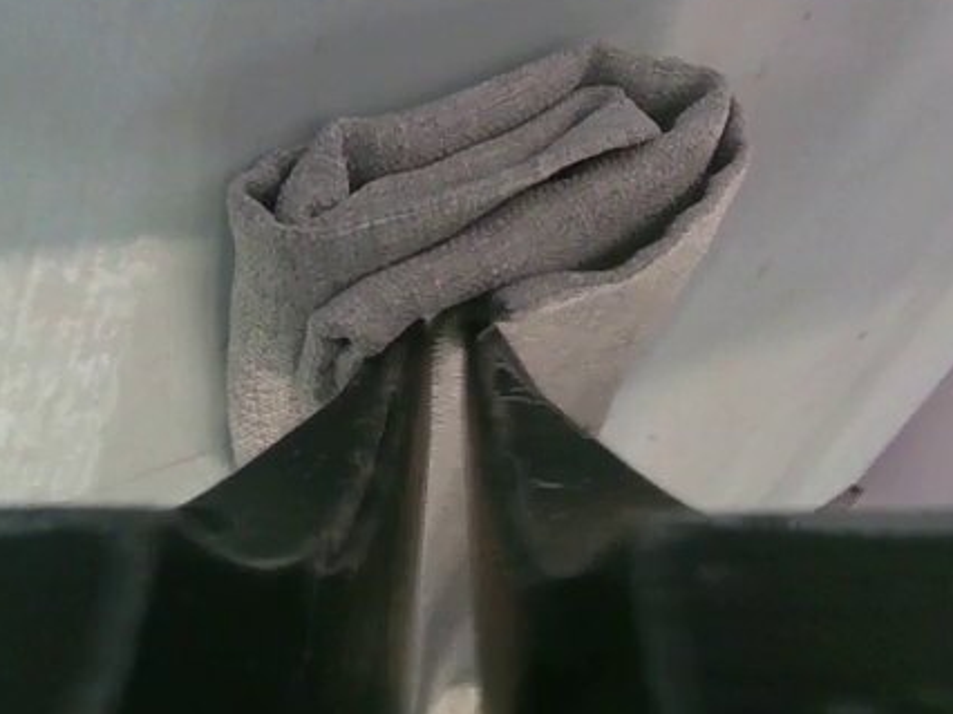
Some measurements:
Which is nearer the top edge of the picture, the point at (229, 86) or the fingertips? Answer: The point at (229, 86).
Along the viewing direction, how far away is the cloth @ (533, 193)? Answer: 151 mm.
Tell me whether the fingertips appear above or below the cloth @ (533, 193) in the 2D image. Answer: Below.
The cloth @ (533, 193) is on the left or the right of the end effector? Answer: Right.
